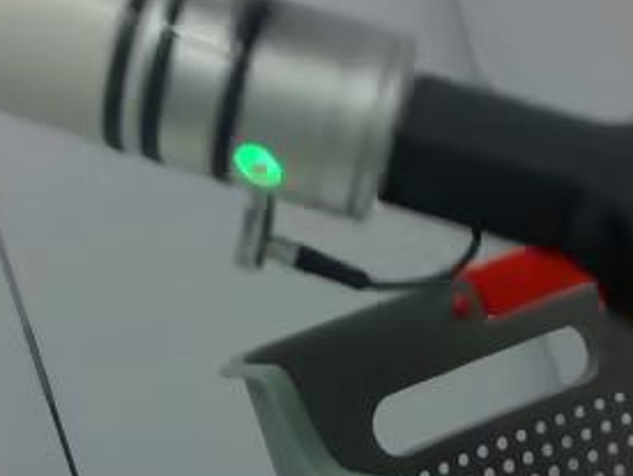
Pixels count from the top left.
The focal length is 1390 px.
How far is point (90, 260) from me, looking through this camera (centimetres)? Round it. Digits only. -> 87
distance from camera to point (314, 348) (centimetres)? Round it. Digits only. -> 54
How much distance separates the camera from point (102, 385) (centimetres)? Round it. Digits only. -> 87
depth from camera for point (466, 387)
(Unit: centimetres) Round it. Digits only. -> 93
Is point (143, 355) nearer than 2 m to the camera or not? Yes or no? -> yes
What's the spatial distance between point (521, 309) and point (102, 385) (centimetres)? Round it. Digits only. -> 36
